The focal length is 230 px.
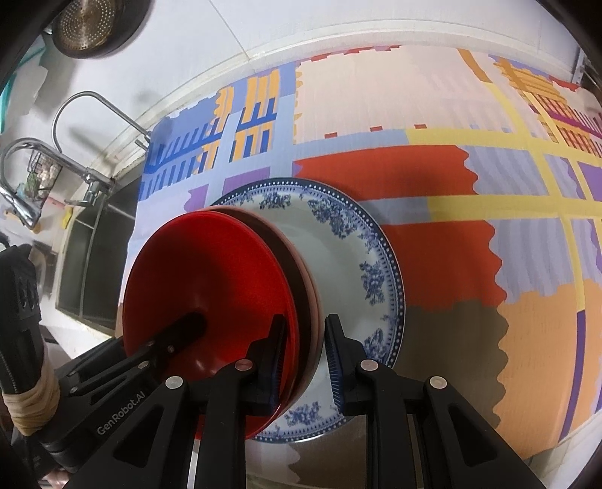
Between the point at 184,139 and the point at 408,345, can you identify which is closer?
the point at 408,345

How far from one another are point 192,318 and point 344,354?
110mm

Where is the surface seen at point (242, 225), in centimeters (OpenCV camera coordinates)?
(-2.7, -1.5, 9.8)

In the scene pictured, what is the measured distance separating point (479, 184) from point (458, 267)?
0.085 m

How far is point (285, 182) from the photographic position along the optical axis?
0.626 feet

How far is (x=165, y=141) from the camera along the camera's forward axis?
1.144ft

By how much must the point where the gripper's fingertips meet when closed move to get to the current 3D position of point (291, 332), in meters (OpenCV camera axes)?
(-0.006, -0.008, -0.041)

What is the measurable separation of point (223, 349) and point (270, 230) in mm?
100

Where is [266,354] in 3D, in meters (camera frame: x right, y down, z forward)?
(-0.015, 0.037, 0.084)

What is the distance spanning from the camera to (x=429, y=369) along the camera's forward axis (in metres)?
0.139

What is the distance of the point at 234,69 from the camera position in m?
0.291

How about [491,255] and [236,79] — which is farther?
[236,79]

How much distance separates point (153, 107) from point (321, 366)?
0.560 m

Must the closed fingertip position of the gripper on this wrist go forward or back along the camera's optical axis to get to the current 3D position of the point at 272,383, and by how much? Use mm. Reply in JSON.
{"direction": "back", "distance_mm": 58}

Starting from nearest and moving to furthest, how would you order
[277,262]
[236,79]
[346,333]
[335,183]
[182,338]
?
[277,262] → [182,338] → [346,333] → [335,183] → [236,79]

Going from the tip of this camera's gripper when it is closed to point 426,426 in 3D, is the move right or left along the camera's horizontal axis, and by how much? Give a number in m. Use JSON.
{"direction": "right", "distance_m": 0.037}

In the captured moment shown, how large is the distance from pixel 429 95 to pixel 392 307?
0.258m

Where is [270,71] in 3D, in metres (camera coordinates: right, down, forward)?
(-0.057, -0.314, 0.292)

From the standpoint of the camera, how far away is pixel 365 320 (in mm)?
145

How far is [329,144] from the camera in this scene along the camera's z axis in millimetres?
222

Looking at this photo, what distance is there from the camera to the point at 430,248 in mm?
163

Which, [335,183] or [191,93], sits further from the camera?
[191,93]

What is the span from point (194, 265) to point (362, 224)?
0.119 m

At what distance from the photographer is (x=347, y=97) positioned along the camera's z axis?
23.5 cm

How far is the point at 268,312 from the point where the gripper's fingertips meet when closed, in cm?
2.7

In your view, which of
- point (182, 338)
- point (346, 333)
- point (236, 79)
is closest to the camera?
point (182, 338)

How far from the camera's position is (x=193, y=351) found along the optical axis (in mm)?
145
